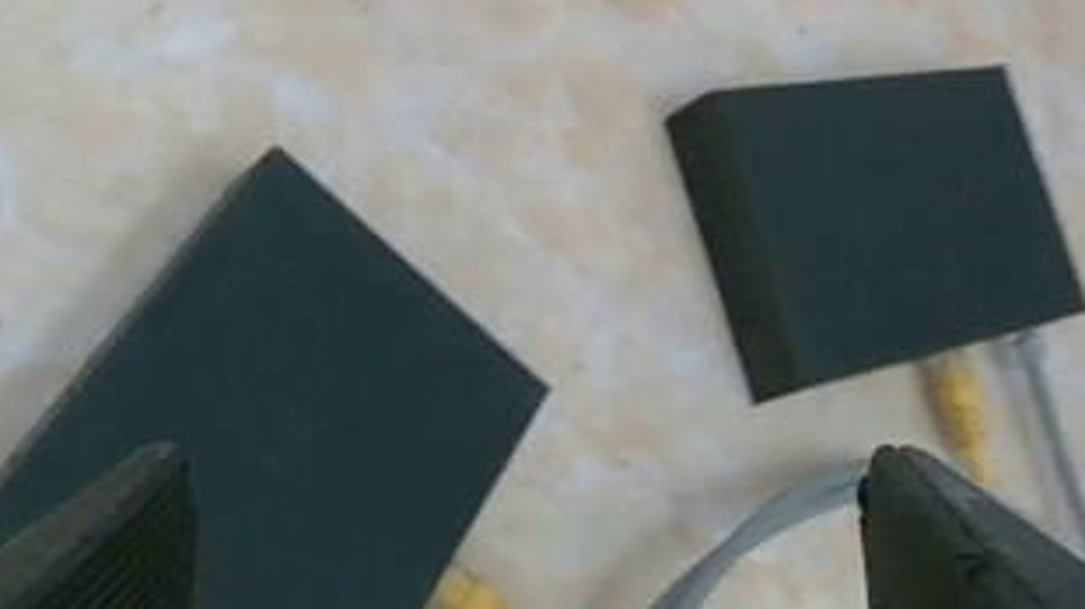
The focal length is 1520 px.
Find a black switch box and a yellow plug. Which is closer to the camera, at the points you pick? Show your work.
Black switch box: at (873, 204), depth ≈ 51.1 cm
Yellow plug: at (470, 607), depth ≈ 39.2 cm
Depths: 39.2 < 51.1
Answer: yellow plug
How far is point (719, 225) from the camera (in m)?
0.488
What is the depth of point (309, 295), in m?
0.382
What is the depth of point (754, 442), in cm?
48.4
